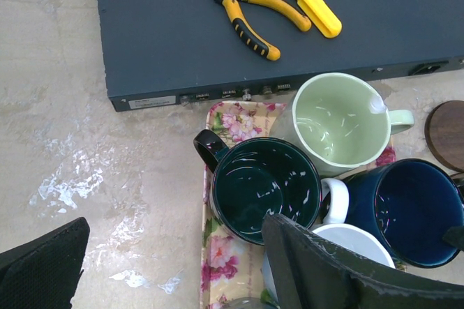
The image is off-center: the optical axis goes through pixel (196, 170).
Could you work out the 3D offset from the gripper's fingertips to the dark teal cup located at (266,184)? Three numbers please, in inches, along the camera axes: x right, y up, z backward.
(3.2, 0.4, -6.5)

